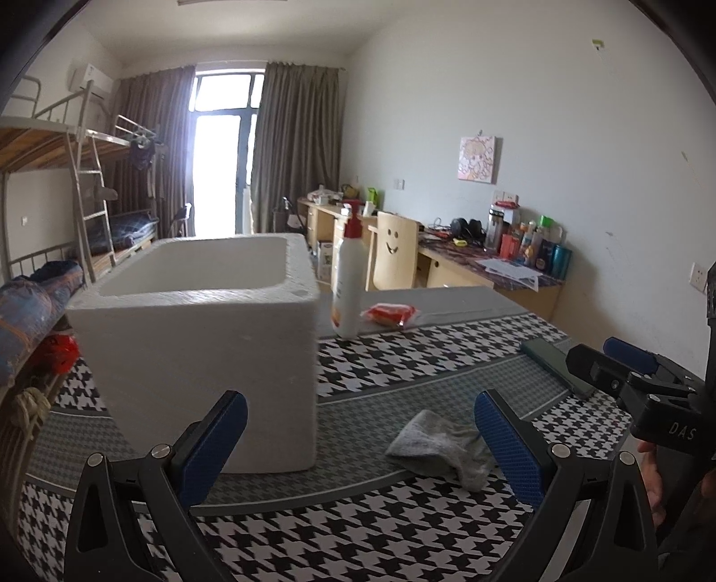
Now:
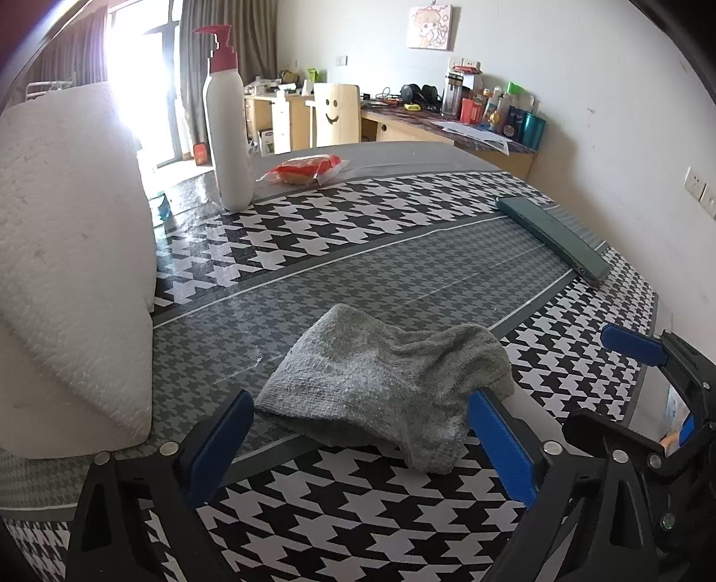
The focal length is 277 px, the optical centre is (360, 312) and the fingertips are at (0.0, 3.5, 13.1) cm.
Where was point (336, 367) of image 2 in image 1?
[429, 437]
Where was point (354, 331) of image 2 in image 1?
[434, 423]
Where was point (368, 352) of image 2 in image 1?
[441, 433]
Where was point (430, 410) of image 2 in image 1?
[471, 461]
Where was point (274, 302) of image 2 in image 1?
[386, 405]
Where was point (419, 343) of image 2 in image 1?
[467, 430]
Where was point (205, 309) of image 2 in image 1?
[342, 402]
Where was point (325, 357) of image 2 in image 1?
[424, 433]
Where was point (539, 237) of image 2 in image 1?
[547, 369]
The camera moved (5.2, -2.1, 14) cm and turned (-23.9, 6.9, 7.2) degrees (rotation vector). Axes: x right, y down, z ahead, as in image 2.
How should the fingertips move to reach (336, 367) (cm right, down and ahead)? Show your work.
Match in image 1: (429, 437)
Lens distortion: too large to triangulate
Depth by eye ~ 11.9 cm
Right of the camera = (x - centre x) * depth / focal length = (336 - 360) * 11.9 / 277 = -1.0 cm
Down from the camera = (y - centre y) * depth / focal length = (367 - 312) * 11.9 / 277 = 2.4 cm
Offset = (right, down, depth) - fingertips = (-1.0, 2.4, 11.9) - (0.0, 3.5, 13.1) = (-1.0, -1.1, -1.2) cm
Is that point where the fingertips would close? maybe
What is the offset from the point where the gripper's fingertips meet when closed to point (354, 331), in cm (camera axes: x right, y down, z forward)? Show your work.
Match in image 1: (434, 423)
Lens distortion: too large to triangulate
Depth by eye ~ 14.7 cm
Right of the camera = (x - centre x) * depth / focal length = (354 - 360) * 14.7 / 277 = -0.3 cm
Down from the camera = (y - centre y) * depth / focal length = (331 - 312) * 14.7 / 277 = 1.0 cm
Offset = (right, down, depth) - fingertips = (-0.3, 1.0, 14.7) - (0.0, 3.5, 13.1) = (-0.3, -2.5, 1.6) cm
Is that point where the fingertips would close? no
